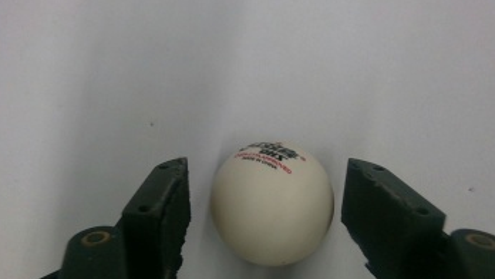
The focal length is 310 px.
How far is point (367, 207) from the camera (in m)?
0.08
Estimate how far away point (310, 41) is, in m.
0.12
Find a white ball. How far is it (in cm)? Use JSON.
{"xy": [272, 199], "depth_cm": 8.7}
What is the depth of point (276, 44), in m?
0.12
